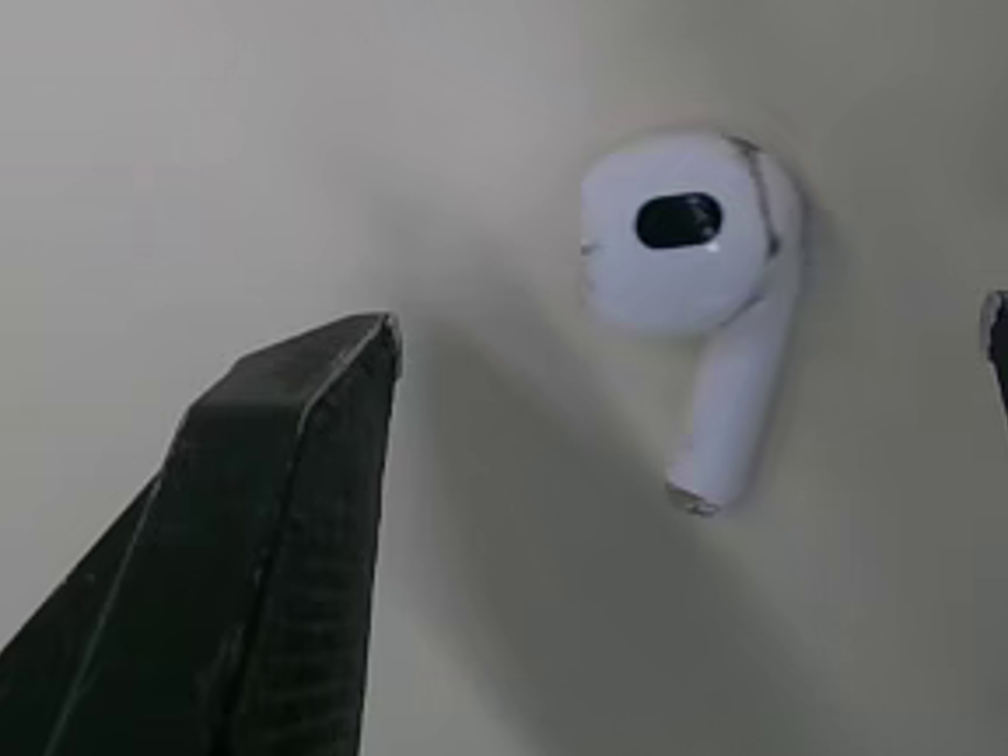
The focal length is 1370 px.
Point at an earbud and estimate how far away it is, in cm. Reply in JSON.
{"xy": [694, 218], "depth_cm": 10.5}
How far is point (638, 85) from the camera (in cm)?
10.7
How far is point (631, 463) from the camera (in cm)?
11.5
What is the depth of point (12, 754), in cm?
6.2
